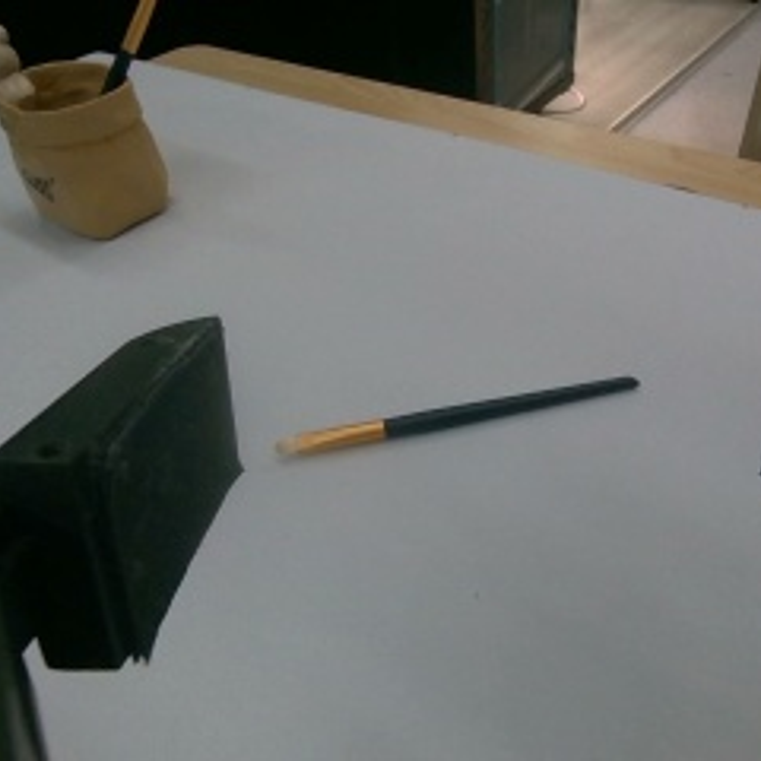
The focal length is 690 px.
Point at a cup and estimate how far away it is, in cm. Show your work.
Position in the image: (90, 166)
Opposite edges: (49, 64), (116, 232)
Apparent span = √((116 − 49)² + (232 − 64)²) = 181 px
Physical span ≈ 10.4 cm
Depth = focal length × physical span ÷ apparent span = 690 × 10.4 ÷ 181 = 39.6 cm
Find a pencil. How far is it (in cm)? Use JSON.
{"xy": [350, 435], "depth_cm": 27.2}
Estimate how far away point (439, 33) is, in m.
1.533
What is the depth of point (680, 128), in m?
2.067
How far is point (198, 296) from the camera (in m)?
0.355
